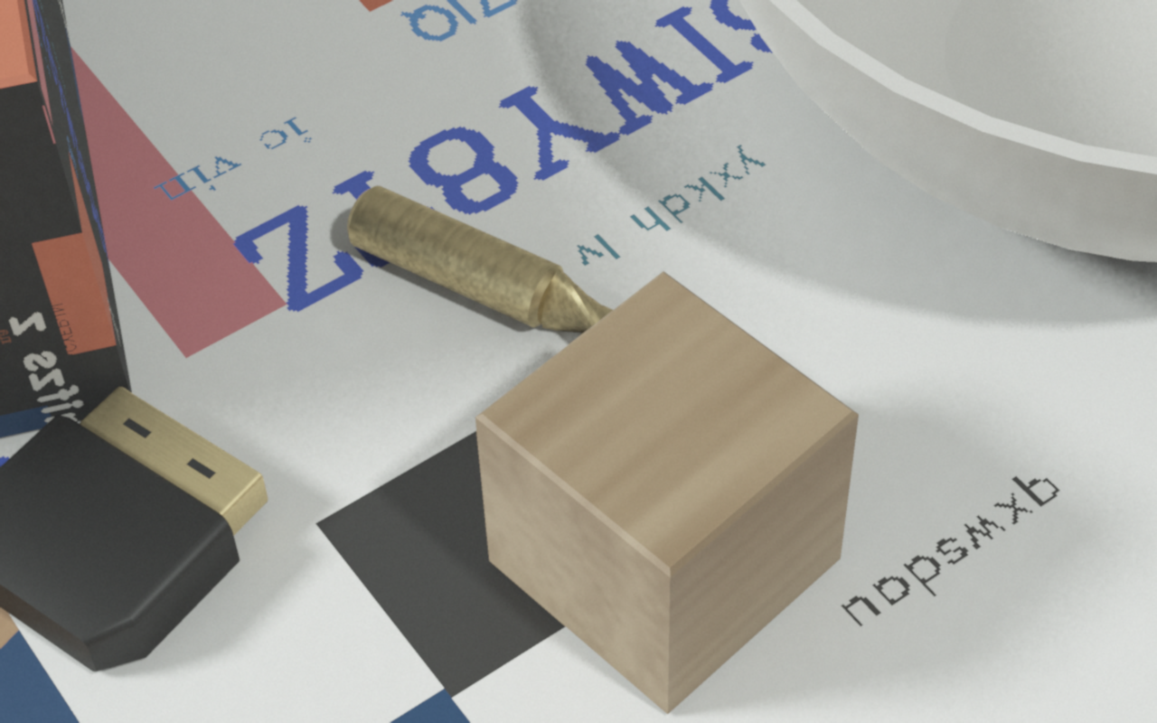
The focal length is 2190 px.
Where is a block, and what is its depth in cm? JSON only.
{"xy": [665, 487], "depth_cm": 27.5}
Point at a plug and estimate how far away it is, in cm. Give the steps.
Pixel: (118, 529)
Endpoints: (37, 633), (182, 424)
Apparent size = sqrt((182 - 37)^2 + (633 - 424)^2) = 254 px
Actual size ≈ 3.6 cm
Distance from the camera = focal length * actual size / apparent size = 2190 * 3.6 / 254 = 31.0 cm
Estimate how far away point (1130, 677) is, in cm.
29.6
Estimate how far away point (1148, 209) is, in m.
0.288
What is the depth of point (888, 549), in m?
0.310
